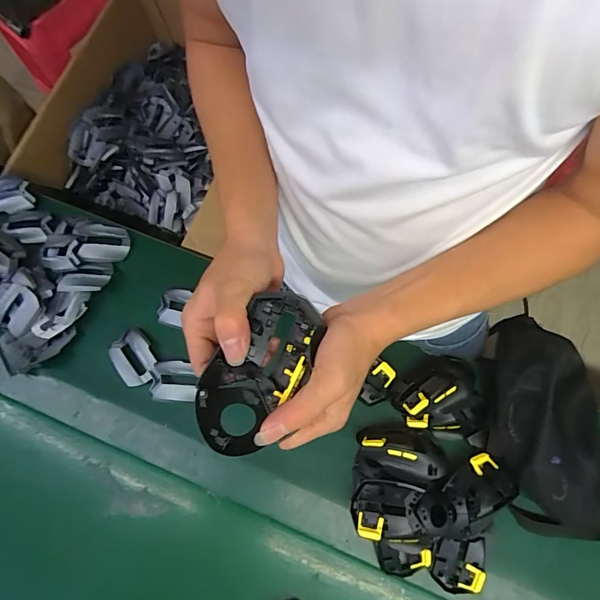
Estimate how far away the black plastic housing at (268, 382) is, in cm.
30.6
